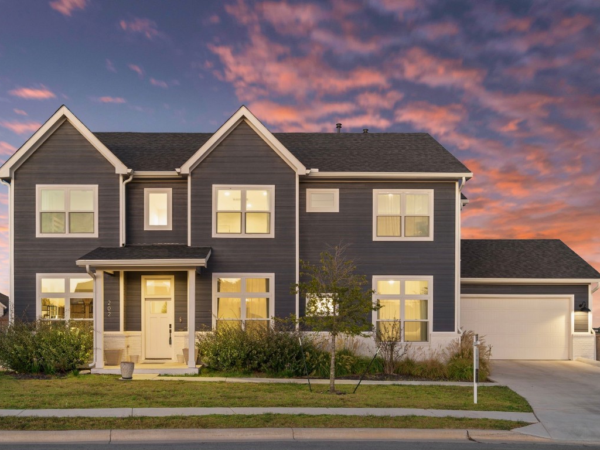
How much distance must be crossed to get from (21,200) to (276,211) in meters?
8.68

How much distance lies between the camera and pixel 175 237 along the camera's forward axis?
18.0 metres

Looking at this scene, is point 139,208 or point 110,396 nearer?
point 110,396

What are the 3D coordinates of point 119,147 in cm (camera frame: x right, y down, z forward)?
(-695, -297, 1981)

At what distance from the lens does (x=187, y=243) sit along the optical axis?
17930mm

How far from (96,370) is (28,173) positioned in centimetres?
715

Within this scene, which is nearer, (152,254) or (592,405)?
(592,405)

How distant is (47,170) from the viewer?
17566mm

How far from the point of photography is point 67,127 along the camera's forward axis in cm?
1765

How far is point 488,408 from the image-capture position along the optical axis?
11.4 metres

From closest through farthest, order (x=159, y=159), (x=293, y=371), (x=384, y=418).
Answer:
(x=384, y=418) → (x=293, y=371) → (x=159, y=159)

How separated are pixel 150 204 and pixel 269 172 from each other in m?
4.34

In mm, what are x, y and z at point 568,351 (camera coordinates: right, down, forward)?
(10594, 4992, 20560)

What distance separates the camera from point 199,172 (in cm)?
1769

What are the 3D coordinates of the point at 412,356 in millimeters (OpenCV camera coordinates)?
(3805, 4464, 17572)

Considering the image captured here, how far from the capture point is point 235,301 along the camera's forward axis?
17580mm

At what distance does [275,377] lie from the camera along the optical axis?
15186 mm

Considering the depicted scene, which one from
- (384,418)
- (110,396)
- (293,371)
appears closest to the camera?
(384,418)

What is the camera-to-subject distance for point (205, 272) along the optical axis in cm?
1755

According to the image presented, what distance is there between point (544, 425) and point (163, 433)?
7.41 m

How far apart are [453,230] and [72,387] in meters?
13.0

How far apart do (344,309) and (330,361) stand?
11.0 ft
